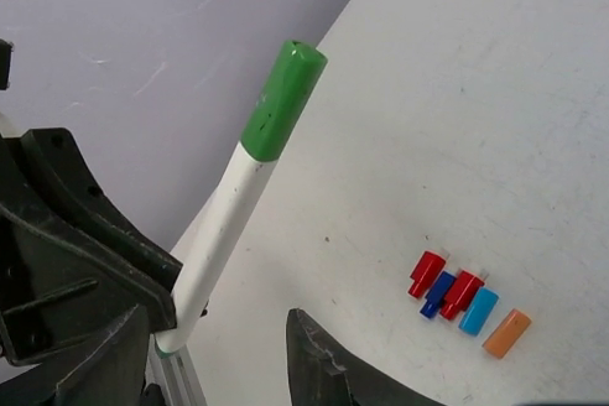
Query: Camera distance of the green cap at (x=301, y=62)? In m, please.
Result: 0.118
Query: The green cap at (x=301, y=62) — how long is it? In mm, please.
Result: 31
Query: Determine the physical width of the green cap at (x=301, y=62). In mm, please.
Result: 11
